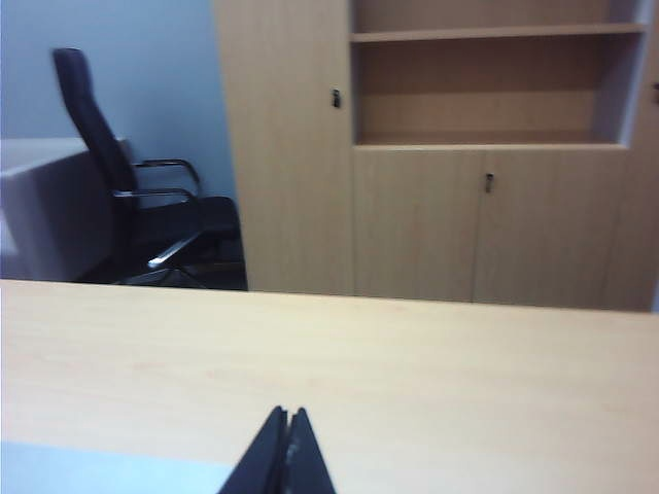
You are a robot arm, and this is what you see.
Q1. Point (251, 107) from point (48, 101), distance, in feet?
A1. Approx. 4.5 feet

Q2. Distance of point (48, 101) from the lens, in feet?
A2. Approx. 8.3 feet

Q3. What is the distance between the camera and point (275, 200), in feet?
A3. Approx. 6.6 feet

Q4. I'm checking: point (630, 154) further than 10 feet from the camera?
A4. No

